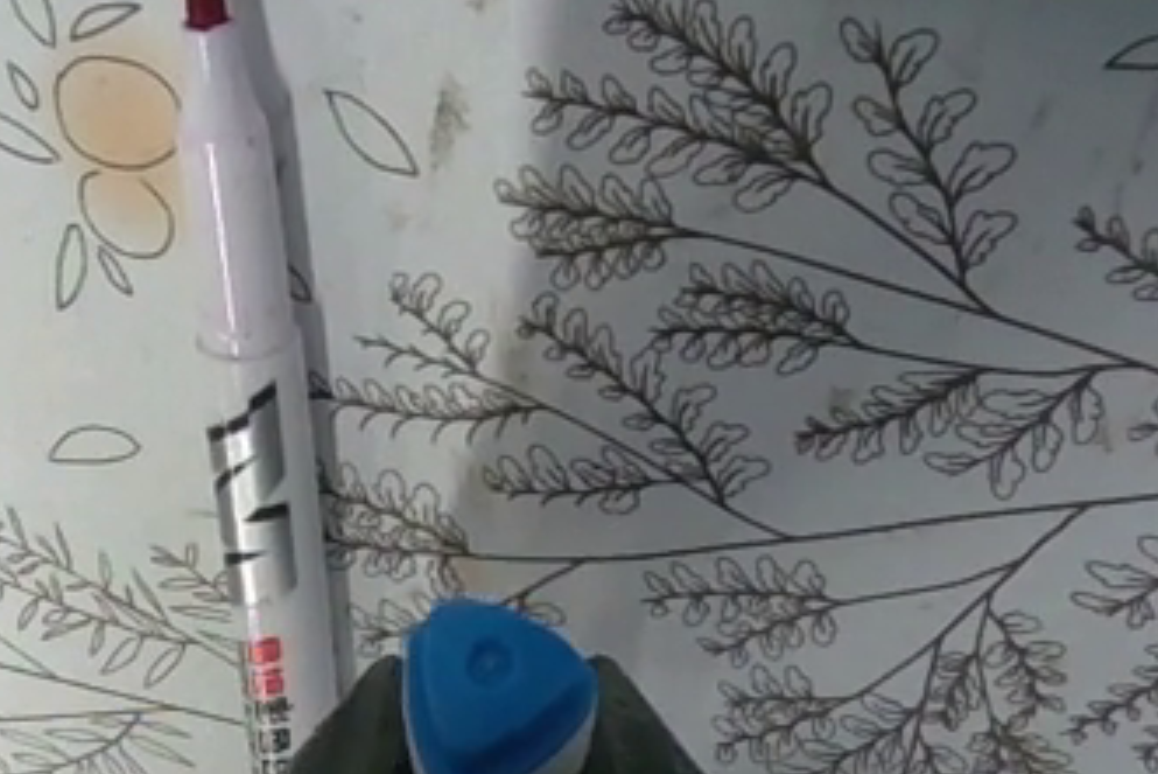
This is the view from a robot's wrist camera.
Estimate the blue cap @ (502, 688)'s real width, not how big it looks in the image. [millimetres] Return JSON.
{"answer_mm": 15}

